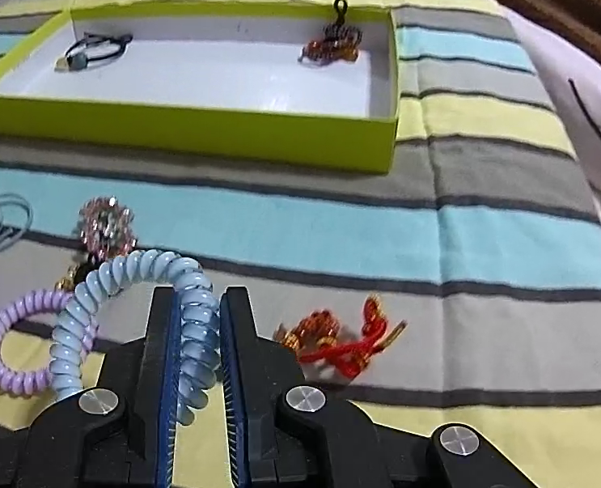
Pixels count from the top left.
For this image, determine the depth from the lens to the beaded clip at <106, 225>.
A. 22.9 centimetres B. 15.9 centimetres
A
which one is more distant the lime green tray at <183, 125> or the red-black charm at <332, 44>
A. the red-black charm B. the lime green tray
A
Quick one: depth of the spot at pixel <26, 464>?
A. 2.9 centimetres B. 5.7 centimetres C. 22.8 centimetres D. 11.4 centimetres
B
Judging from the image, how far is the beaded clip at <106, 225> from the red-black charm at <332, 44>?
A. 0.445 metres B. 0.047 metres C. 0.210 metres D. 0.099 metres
C
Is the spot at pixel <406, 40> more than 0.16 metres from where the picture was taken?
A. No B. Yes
B
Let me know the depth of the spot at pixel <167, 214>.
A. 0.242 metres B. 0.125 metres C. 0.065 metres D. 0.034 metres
A
